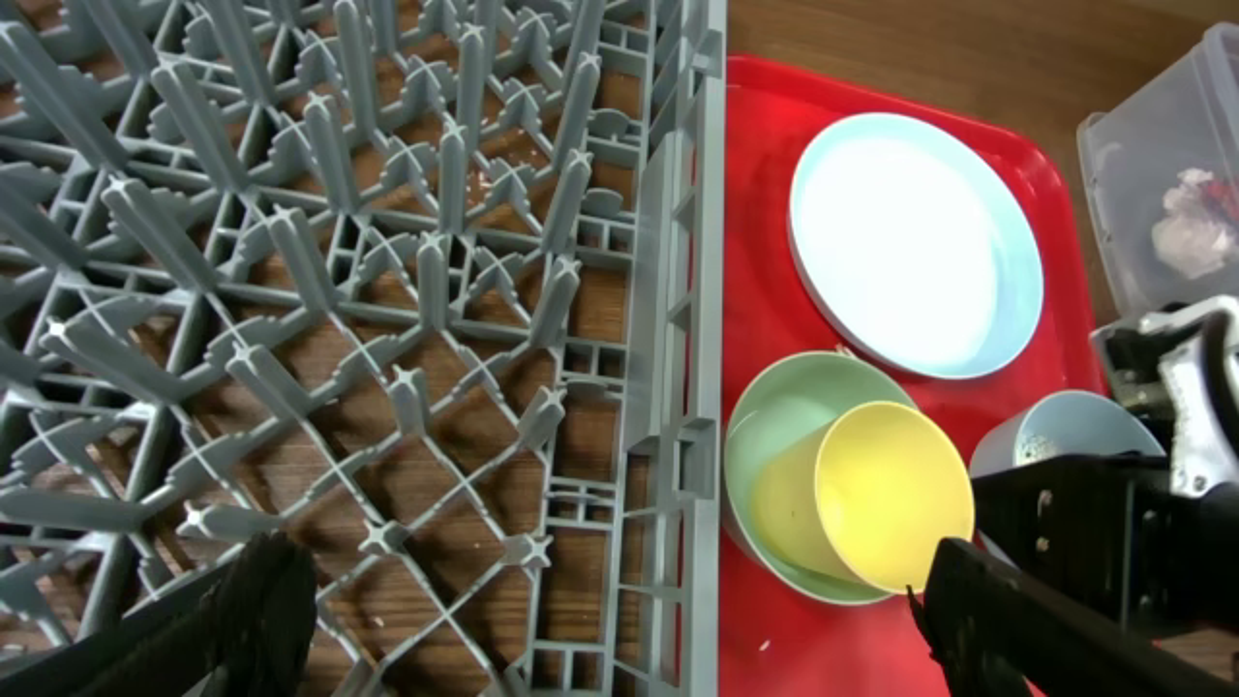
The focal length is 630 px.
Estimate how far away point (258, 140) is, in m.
0.312
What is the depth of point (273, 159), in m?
0.304
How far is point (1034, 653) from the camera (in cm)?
7.1
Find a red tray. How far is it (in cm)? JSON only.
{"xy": [802, 647], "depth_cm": 31.3}
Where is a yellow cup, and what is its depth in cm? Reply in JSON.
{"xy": [862, 494], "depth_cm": 31.0}
